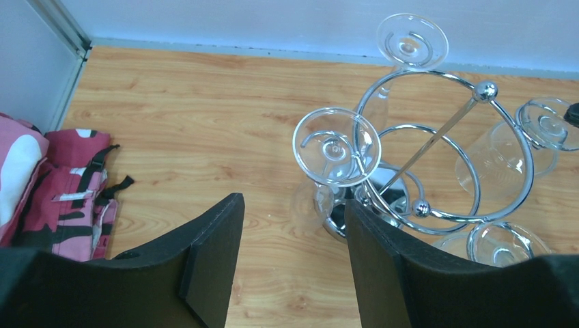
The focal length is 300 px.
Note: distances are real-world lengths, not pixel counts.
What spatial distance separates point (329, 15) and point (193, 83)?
0.889 ft

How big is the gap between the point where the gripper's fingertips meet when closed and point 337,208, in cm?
30.6

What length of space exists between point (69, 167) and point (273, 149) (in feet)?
1.003

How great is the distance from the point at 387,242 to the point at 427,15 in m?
0.545

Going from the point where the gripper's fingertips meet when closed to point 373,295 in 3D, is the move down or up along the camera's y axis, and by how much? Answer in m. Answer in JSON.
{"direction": "down", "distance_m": 0.023}

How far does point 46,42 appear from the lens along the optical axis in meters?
0.514

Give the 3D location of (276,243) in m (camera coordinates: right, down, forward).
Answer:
(-0.026, 0.113, 0.435)

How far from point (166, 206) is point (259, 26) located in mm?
360

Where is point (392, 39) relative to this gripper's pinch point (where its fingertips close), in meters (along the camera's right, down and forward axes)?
(0.094, -0.139, 0.128)

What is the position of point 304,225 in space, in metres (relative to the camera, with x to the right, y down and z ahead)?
(0.014, 0.088, 0.448)

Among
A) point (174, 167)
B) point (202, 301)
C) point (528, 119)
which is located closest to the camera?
point (202, 301)

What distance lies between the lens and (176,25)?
1.808 feet

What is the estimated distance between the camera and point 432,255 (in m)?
0.077

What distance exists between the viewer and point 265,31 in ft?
1.820

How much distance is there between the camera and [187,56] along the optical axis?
0.558 meters

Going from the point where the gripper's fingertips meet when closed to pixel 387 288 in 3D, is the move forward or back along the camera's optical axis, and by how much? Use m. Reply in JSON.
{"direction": "back", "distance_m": 0.069}

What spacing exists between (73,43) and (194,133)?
12.80 inches

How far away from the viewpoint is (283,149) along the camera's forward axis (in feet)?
1.618

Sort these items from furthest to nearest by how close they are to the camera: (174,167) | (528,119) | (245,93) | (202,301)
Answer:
(245,93), (174,167), (528,119), (202,301)

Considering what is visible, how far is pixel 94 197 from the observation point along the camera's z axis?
0.404m

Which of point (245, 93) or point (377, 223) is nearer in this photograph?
point (377, 223)

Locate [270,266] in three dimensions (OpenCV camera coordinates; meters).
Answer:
(-0.034, 0.143, 0.422)

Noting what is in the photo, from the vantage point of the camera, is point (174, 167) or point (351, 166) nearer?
point (351, 166)

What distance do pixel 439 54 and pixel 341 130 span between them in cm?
12.2

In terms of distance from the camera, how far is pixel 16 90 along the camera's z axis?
46.5 cm

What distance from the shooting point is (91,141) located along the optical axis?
1.487ft

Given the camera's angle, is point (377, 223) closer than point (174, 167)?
Yes
